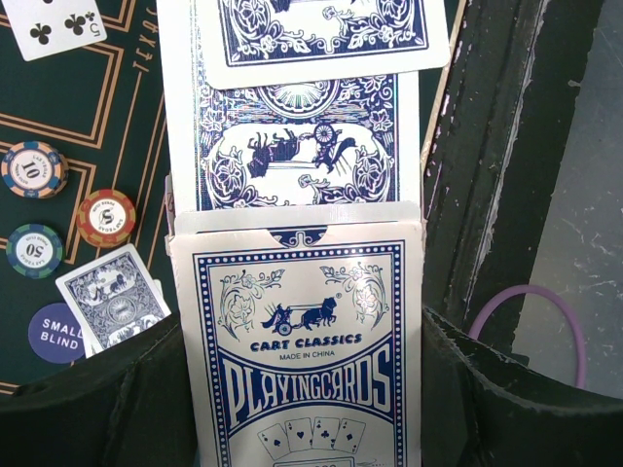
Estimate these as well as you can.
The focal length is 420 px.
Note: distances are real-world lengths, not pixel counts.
- distance point 79,185 to point 74,255: 5.4 centimetres
- distance the face-up card @ 54,24 to point 280,276: 33.1 centimetres
- distance point 581,83 to point 542,393: 37.2 centimetres
- distance point 9,348 to point 561,118: 48.2 centimetres
- estimated depth of the face-up card @ 54,24: 32.4 centimetres
